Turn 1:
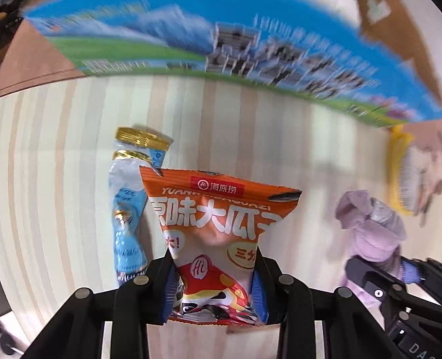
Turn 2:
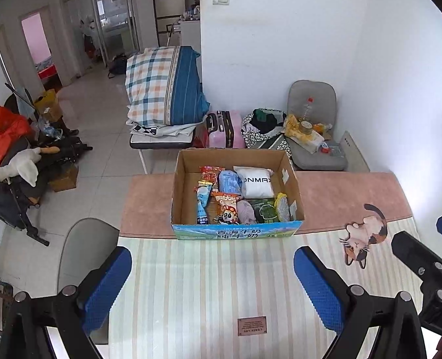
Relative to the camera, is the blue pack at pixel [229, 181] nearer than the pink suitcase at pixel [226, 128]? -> yes
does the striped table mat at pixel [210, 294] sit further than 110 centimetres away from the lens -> no
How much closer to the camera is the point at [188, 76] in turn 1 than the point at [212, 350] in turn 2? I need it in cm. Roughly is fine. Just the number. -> 21
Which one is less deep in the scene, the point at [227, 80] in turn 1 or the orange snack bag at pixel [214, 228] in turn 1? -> orange snack bag at pixel [214, 228] in turn 1
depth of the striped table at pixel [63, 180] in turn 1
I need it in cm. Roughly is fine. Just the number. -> 14
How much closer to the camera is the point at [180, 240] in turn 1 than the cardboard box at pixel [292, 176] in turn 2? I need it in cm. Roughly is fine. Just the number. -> 48
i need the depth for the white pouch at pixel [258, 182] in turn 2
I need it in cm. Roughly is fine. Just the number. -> 59
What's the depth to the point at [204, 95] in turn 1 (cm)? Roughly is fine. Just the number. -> 16
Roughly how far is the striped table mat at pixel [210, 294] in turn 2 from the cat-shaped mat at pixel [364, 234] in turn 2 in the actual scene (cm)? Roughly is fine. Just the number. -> 55
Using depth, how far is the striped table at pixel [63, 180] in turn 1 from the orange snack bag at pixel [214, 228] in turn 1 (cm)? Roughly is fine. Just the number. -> 15
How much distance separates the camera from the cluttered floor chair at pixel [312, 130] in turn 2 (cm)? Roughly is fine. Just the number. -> 118
